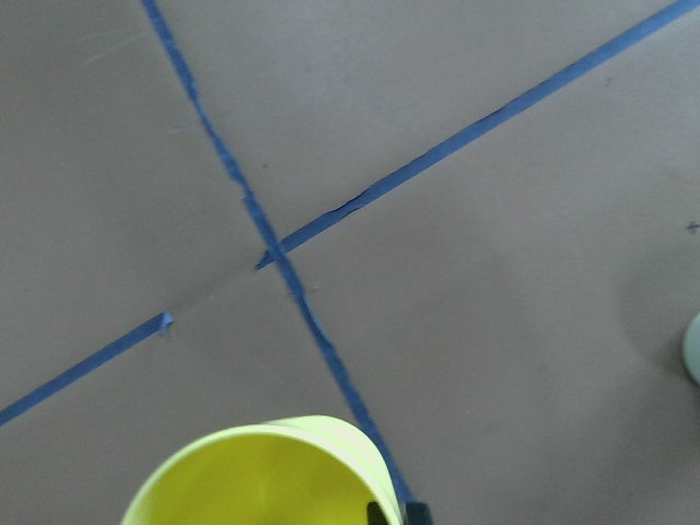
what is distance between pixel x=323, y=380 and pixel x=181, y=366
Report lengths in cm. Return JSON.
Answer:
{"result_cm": 9.6}
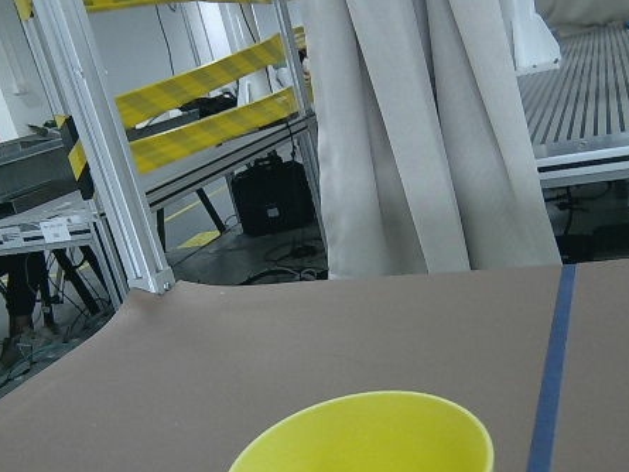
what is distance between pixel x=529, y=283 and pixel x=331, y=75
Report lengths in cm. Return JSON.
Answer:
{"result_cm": 66.3}
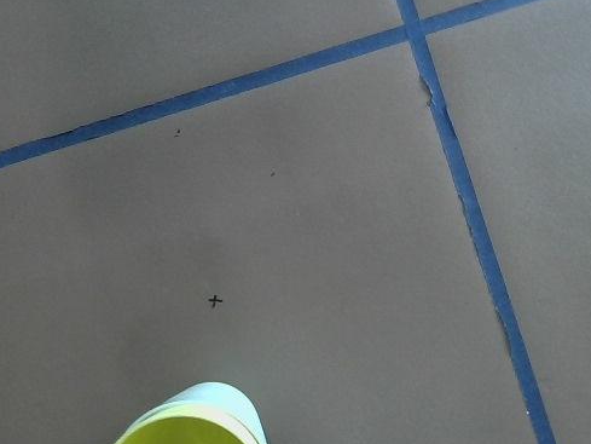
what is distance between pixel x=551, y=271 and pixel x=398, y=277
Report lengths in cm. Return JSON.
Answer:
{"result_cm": 9.1}
